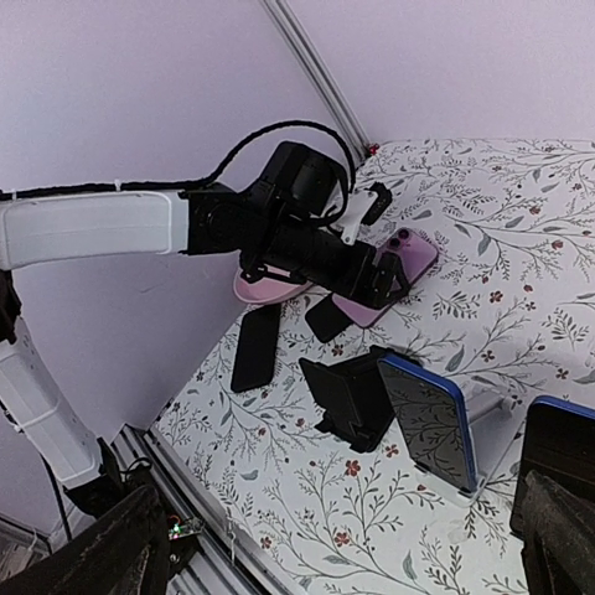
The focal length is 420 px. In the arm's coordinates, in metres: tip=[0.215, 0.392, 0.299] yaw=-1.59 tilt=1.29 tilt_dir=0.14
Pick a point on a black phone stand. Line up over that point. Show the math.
Black phone stand: at (350, 389)
Going straight down, the gripper lands at: (513, 581)
Offset right in the image ≈ -0.096 m
Offset up in the image ≈ 0.179 m
Image right, in the arm's axes = (cos(yaw), sin(yaw)) = (cos(-1.59), sin(-1.59)) = (-0.019, -1.000)
Image up, in the arm's axes = (-sin(yaw), cos(yaw)) = (1.000, -0.019)
Move = offset right × image right + offset up × image up = -0.096 × (-0.019, -1.000) + 0.179 × (1.000, -0.019) = (0.181, 0.093) m
Goal = tip + move = (0.215, 0.392) + (0.181, 0.093) = (0.396, 0.485) m
Distance to move = √(0.181² + 0.093²) = 0.203 m
Lined up before the move (within 0.02 m)? 0.203 ≥ 0.02, so no
